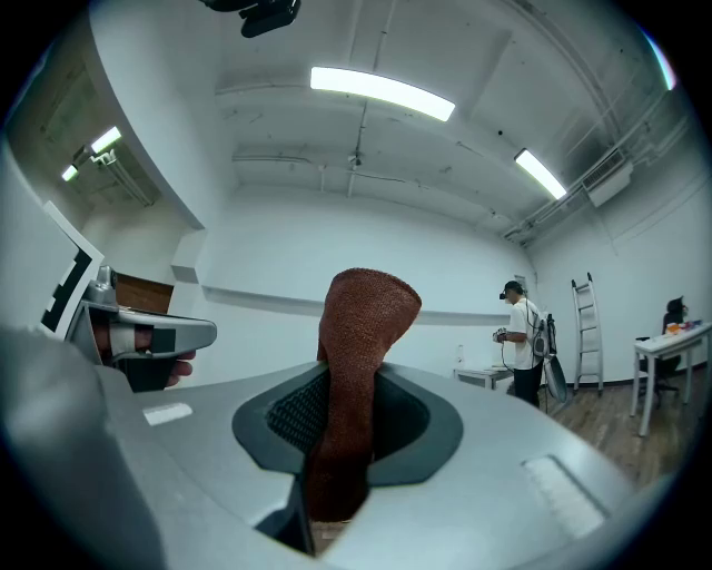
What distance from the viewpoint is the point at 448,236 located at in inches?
91.40

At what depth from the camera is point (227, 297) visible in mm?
1634

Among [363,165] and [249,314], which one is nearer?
[249,314]

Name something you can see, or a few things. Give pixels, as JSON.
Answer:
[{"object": "ladder", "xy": [586, 335]}]

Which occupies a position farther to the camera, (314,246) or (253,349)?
(314,246)

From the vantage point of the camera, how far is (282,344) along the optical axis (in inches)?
62.82

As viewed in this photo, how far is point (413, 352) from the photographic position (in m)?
1.789

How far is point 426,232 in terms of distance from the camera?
226.3 cm

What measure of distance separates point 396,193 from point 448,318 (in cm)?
185.5

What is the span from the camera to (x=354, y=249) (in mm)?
1968

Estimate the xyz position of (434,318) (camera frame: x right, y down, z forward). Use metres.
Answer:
(0.972, 0.477, 1.956)

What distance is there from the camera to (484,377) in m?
1.304

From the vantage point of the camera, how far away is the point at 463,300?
1.995 meters

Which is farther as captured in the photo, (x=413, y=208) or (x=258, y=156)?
(x=413, y=208)

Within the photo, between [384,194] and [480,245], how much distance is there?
1.796 metres

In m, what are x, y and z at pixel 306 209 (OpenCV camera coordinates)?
(-0.652, -0.927, 2.055)

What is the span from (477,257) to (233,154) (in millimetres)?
3839

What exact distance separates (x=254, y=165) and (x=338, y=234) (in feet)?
4.989
